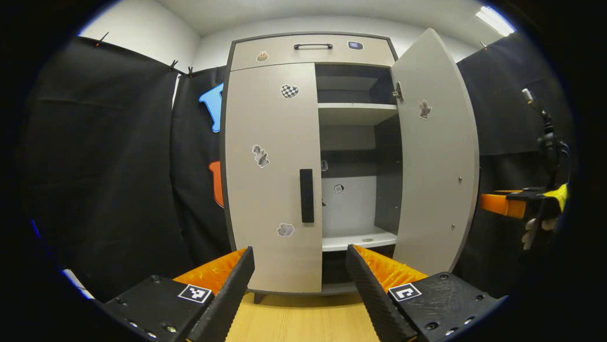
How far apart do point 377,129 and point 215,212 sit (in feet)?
3.08

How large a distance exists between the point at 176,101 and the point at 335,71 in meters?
0.97

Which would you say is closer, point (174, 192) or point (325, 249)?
point (325, 249)

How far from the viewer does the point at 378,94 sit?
1.872 ft

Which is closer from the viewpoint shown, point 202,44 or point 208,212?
point 208,212

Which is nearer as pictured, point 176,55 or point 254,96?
point 254,96

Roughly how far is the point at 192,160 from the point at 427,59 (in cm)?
111.5

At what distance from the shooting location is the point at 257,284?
1.593 ft

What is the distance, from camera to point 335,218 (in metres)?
0.77

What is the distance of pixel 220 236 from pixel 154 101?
95.6cm

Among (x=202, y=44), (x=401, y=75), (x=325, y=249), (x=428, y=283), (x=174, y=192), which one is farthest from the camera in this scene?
(x=202, y=44)

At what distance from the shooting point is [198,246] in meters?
0.92

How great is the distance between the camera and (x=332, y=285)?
56.4cm

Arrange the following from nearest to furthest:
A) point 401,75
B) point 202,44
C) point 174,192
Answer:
point 401,75
point 174,192
point 202,44

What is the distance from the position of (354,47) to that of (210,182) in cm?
97.4

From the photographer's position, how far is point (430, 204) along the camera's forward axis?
0.32 meters

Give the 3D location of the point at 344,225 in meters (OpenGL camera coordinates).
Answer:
(0.180, -0.272, -0.766)

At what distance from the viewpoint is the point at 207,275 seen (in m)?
0.09

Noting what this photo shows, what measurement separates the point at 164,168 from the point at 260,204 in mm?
737

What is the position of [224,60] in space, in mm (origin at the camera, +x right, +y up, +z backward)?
(-576, 916, -1025)

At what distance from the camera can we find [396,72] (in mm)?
394

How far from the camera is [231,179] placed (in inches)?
17.98

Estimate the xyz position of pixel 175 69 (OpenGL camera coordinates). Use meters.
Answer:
(-0.807, 0.725, -0.780)
